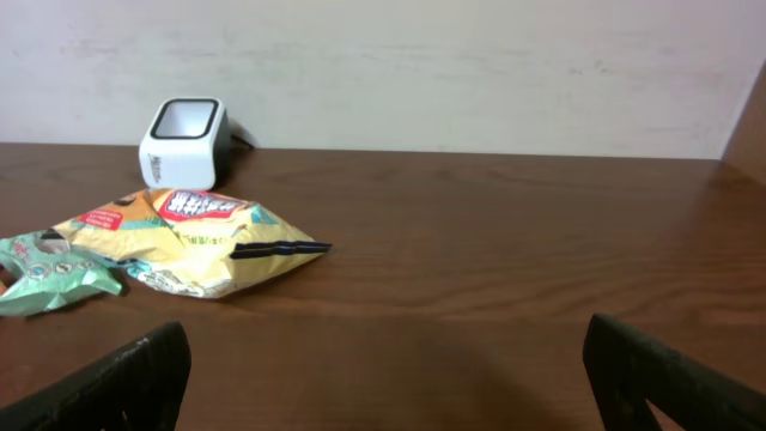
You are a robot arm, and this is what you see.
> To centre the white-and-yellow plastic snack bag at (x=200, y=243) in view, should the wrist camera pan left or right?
left
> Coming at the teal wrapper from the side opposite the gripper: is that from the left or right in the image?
left
